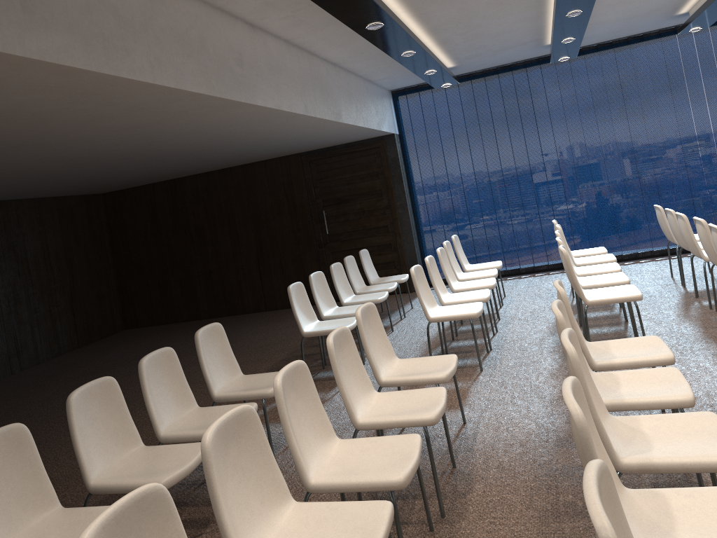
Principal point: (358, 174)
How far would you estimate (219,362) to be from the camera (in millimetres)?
4333

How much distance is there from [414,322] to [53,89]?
5.15 metres

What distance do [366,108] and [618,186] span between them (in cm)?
382

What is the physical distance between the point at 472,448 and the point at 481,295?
235 cm

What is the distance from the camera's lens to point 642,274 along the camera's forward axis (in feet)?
25.3

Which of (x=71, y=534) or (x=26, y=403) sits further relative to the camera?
(x=26, y=403)

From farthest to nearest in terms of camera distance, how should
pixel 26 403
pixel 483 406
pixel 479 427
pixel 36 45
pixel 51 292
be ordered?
1. pixel 51 292
2. pixel 26 403
3. pixel 483 406
4. pixel 479 427
5. pixel 36 45

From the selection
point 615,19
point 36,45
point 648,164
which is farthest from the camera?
point 648,164

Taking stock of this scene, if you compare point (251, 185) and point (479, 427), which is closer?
point (479, 427)

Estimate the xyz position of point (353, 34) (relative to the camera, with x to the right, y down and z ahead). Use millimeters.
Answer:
(-44, -1355, 5961)

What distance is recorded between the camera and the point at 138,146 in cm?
597

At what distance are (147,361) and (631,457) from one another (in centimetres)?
261

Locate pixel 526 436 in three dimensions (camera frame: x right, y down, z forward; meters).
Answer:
(1.01, 1.58, 3.70)

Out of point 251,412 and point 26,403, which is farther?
point 26,403

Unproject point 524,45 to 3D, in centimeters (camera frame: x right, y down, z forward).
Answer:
(216, -168, 798)

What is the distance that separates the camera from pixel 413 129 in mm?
9585

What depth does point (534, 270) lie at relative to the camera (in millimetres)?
9095

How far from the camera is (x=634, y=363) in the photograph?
3.30 metres

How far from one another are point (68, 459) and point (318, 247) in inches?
214

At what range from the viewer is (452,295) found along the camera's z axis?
6.10m

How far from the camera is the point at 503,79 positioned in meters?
9.20

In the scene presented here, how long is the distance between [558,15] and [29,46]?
454 centimetres

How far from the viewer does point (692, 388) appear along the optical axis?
3.97 metres
